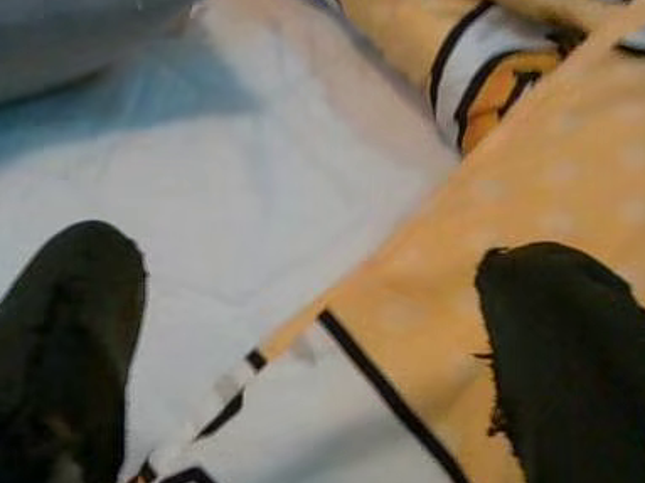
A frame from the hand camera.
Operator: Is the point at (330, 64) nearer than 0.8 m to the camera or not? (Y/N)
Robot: Y
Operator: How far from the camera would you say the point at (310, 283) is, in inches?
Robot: 11.4 in
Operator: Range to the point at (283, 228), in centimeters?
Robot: 30.8 cm
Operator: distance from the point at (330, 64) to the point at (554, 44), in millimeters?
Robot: 117 mm
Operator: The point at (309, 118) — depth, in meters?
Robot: 0.352 m
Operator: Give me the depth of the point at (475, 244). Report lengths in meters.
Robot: 0.255 m
